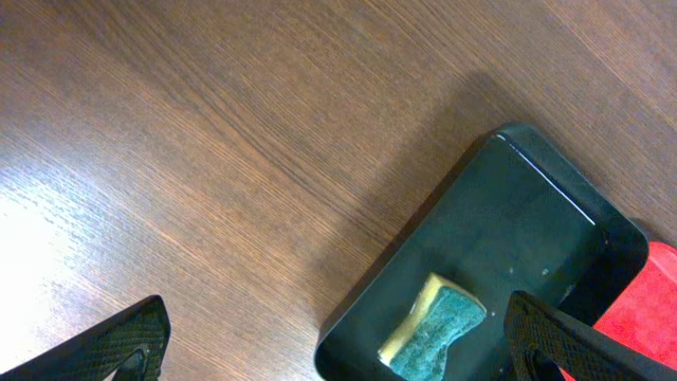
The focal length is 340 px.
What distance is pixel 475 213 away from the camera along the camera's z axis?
0.322 meters

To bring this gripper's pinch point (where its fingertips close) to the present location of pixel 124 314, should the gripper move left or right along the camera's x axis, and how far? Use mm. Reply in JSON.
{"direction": "left", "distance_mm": 49}

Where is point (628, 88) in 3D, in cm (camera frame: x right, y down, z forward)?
(28.1, -10.0, 33.1)

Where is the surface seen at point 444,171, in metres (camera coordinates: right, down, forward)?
(0.097, -0.018, 0.318)

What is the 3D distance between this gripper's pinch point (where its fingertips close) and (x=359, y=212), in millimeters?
220

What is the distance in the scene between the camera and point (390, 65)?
30.5cm

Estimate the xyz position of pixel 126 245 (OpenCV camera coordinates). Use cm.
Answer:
(-18.6, 4.7, 29.6)

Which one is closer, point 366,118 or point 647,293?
point 366,118

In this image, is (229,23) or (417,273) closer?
(229,23)

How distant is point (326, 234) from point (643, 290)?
0.334 meters

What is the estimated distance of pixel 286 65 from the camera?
0.296m

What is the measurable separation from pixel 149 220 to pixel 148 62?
0.437 feet

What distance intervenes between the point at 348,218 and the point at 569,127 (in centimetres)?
23.1

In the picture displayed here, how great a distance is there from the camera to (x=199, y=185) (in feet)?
0.975

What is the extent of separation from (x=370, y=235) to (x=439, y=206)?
2.71 inches

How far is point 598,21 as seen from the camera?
1.056 ft

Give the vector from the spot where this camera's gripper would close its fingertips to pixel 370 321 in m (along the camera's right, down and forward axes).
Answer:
(0.030, 0.088, 0.227)

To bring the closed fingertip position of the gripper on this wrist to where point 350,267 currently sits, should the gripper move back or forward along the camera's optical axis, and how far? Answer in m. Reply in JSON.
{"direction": "forward", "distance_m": 0.222}

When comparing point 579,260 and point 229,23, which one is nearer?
point 229,23

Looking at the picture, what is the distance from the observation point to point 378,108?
30.7cm

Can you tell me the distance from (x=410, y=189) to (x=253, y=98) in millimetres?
162

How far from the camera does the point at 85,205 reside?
0.289 m

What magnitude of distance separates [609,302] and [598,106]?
0.602 feet

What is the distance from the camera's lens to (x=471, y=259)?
1.069ft

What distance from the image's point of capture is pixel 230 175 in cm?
29.9
